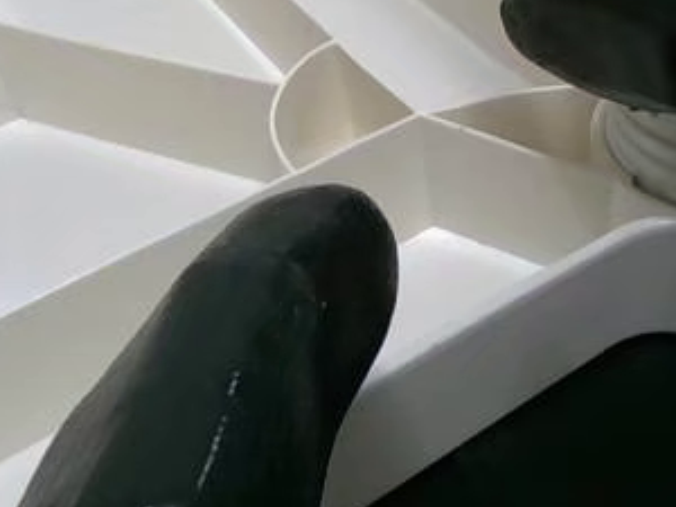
nearer of the surface at (575, 66) and the surface at (89, 239): The surface at (575, 66)
which farther the surface at (388, 16) vs the surface at (359, 375): The surface at (388, 16)
true distance the surface at (357, 386) to the surface at (237, 368): 3.9 centimeters
the surface at (445, 246) distance to camera: 13.1 centimeters
